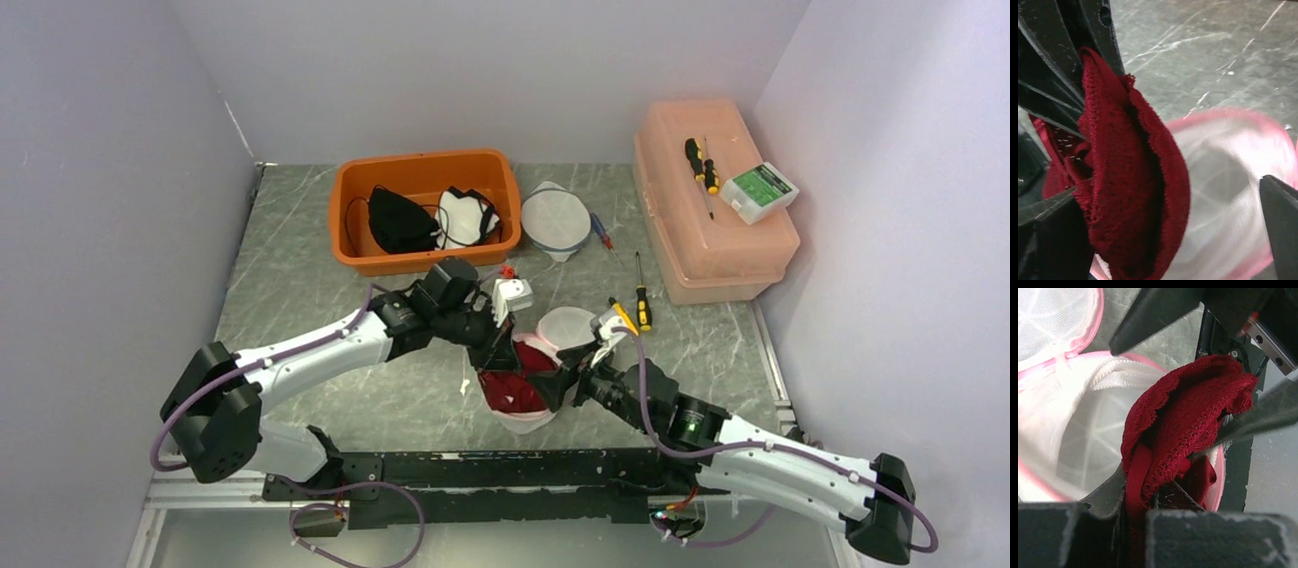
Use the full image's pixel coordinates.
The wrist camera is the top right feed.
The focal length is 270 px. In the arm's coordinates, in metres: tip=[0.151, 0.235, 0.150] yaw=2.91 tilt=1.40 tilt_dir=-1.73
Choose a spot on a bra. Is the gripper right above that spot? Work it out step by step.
Bra: pixel (1127, 186)
Where the gripper would land: (1184, 180)
Gap right in the picture ≈ -0.006 m
Gap up in the picture ≈ -0.018 m
Picture right, in the arm's axes = (cos(yaw), sin(yaw)) = (cos(2.91), sin(2.91)) = (-0.973, 0.230)
Picture up, in the arm's axes = (-sin(yaw), cos(yaw)) = (-0.230, -0.973)
Move = gap right × picture right + gap up × picture up = -0.006 × (-0.973, 0.230) + (-0.018) × (-0.230, -0.973) = (0.010, 0.016) m
Goal = tip + move = (0.151, 0.235) + (0.010, 0.016) = (0.161, 0.251) m
Length of the move = √(0.010² + 0.016²) = 0.019 m
Lined up (within 0.02 m)? 0.019 < 0.02, so yes
